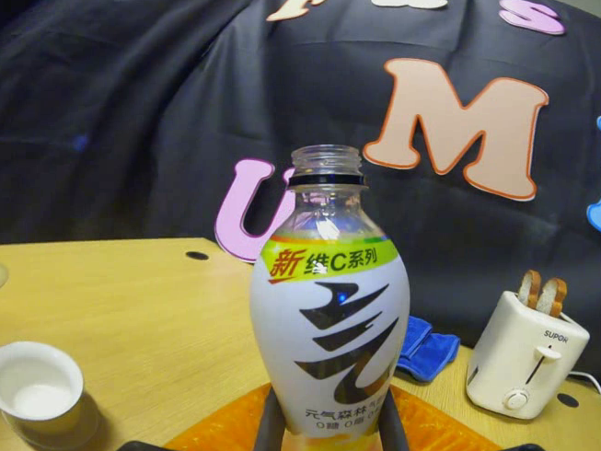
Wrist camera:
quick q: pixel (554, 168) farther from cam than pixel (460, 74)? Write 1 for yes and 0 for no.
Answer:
0
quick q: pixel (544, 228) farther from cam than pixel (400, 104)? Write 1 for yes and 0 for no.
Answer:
0
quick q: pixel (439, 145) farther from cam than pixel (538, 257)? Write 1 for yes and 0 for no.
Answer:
1
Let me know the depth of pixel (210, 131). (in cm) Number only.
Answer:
82.4
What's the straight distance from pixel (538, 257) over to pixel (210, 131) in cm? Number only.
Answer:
91.5
